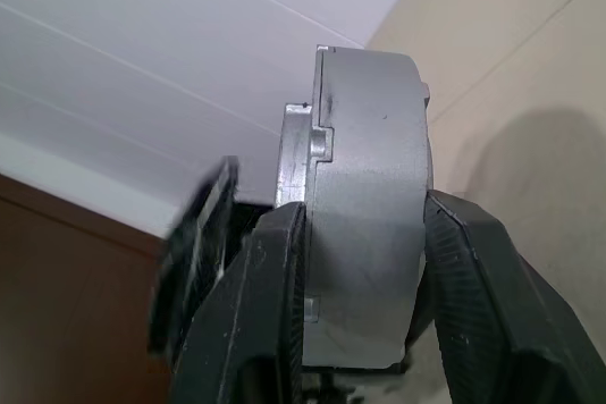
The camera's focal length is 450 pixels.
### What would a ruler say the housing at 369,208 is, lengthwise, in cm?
8.4 centimetres.

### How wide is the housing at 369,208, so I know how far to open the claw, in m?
0.025 metres.

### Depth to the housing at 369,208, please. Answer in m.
0.094 metres.

